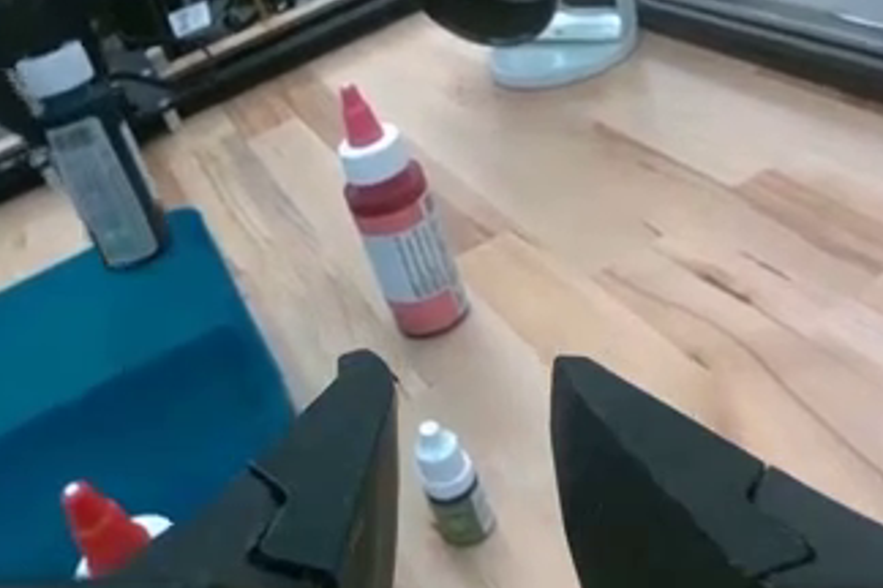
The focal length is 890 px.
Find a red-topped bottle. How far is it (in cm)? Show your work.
Location: (391, 200)
Opposite edges: (347, 85), (439, 330)
Size in the image = sqrt((439 - 347)**2 + (330 - 85)**2) = 262 px
Real size ~ 11.7 cm
Distance from the camera = focal length * real size / size in the image = 890 * 11.7 / 262 = 39.7 cm
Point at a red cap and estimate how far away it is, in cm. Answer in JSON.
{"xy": [110, 534], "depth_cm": 20.2}
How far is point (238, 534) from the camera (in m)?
0.063
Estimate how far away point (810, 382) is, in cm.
31.4
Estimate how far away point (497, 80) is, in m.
0.605
